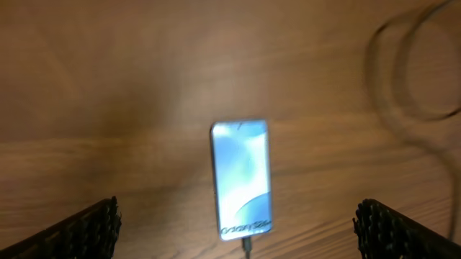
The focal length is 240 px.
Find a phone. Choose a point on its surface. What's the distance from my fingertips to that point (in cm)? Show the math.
Where the fingertips would meet: pixel (228, 212), depth ≈ 9.5 cm
Phone: pixel (239, 137), depth ≈ 31.1 cm
Ahead = object depth - fingertip depth = 31.1 - 9.5 = 21.6 cm
Right of the fingertips ≈ 1.2 cm
Down from the fingertips ≈ -2.4 cm
Distance = sqrt(ahead^2 + right^2 + down^2) = sqrt(21.6^2 + 1.2^2 + (-2.4)^2) = 21.8 cm
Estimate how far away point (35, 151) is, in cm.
26.5
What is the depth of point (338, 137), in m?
0.357
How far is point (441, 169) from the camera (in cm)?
41.2
